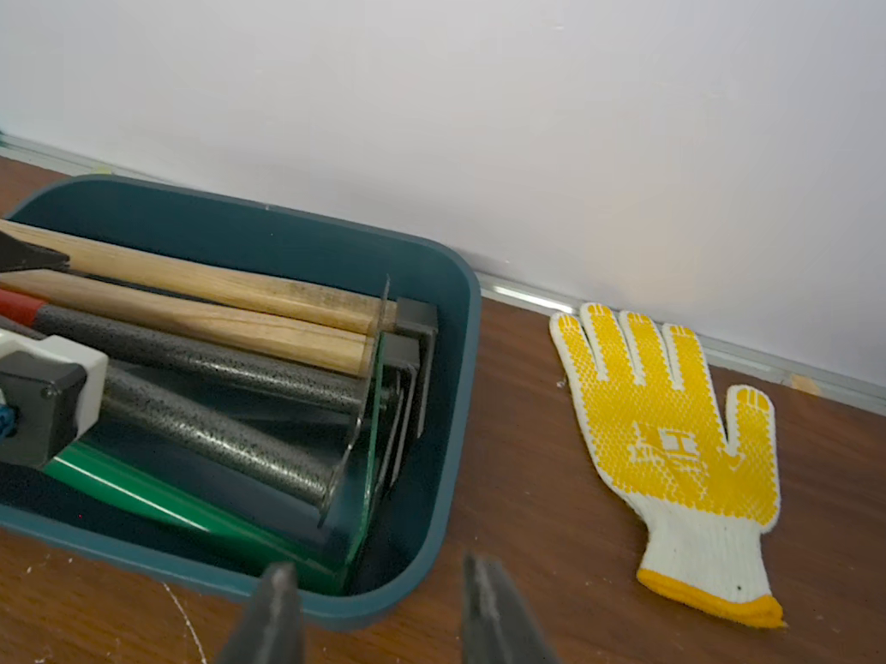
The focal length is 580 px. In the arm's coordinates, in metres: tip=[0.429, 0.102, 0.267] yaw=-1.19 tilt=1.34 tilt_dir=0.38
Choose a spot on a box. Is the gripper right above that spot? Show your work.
Box: pixel (458, 303)
Going straight down, the gripper lands: below the picture
Offset right in the picture ≈ 0.059 m
Offset up in the picture ≈ 0.253 m
Picture right, in the arm's axes = (cos(yaw), sin(yaw)) = (cos(-1.19), sin(-1.19)) = (0.372, -0.928)
Picture up, in the arm's axes = (-sin(yaw), cos(yaw)) = (0.928, 0.372)
Move = offset right × picture right + offset up × picture up = 0.059 × (0.372, -0.928) + 0.253 × (0.928, 0.372) = (0.257, 0.039) m
Goal = tip + move = (0.429, 0.102) + (0.257, 0.039) = (0.686, 0.141) m
Length of the move = √(0.257² + 0.039²) = 0.260 m
Lined up (within 0.02 m)? 0.260 ≥ 0.02, so no
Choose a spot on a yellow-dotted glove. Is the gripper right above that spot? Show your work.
Yellow-dotted glove: pixel (664, 447)
Going straight down, the gripper lands: below the picture
Offset right in the picture ≈ 0.193 m
Offset up in the picture ≈ 0.186 m
Picture right, in the arm's axes = (cos(yaw), sin(yaw)) = (cos(-1.19), sin(-1.19)) = (0.372, -0.928)
Picture up, in the arm's axes = (-sin(yaw), cos(yaw)) = (0.928, 0.372)
Move = offset right × picture right + offset up × picture up = 0.193 × (0.372, -0.928) + 0.186 × (0.928, 0.372) = (0.244, -0.110) m
Goal = tip + move = (0.429, 0.102) + (0.244, -0.110) = (0.673, -0.008) m
Length of the move = √(0.244² + (-0.110)²) = 0.268 m
Lined up (within 0.02 m)? 0.268 ≥ 0.02, so no
